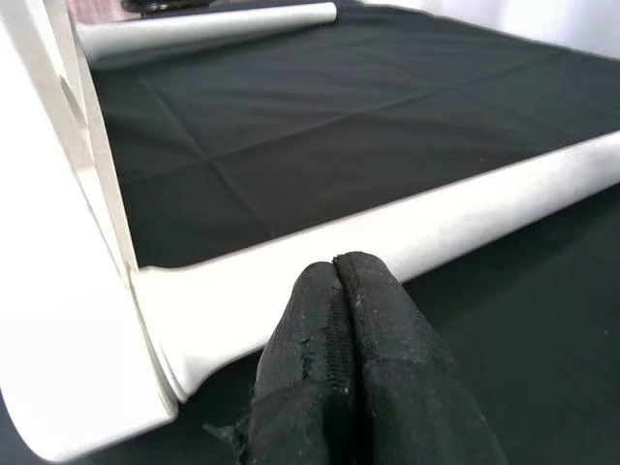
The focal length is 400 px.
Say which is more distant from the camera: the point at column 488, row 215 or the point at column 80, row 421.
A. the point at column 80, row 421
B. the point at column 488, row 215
B
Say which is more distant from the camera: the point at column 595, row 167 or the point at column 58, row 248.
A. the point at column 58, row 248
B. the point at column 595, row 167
B
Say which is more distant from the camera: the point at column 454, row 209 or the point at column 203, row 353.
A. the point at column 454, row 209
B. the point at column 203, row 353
A
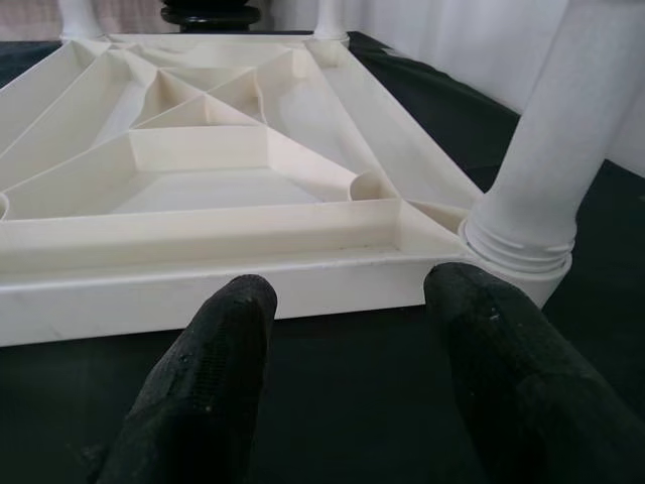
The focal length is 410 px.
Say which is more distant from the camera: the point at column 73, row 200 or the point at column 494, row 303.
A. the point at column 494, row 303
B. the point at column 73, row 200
B
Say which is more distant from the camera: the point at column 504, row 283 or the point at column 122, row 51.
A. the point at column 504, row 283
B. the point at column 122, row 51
B
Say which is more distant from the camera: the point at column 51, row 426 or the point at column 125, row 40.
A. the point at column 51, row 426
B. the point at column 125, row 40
B
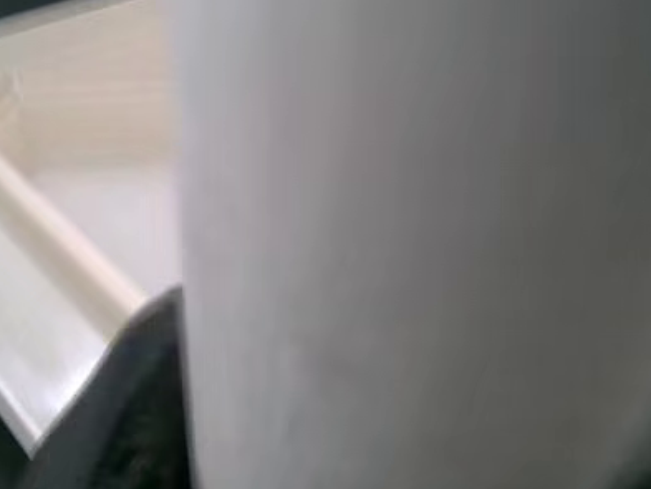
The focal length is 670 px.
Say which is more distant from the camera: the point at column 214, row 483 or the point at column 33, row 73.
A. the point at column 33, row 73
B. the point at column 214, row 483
A
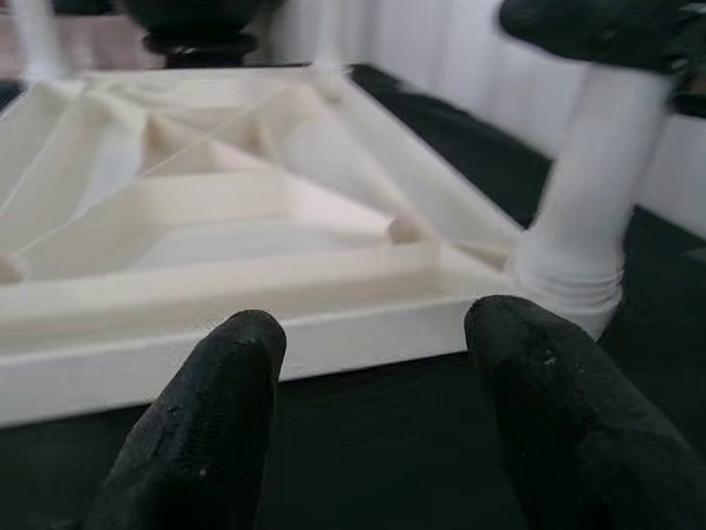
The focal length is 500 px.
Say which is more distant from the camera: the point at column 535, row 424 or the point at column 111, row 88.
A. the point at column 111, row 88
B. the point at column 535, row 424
A
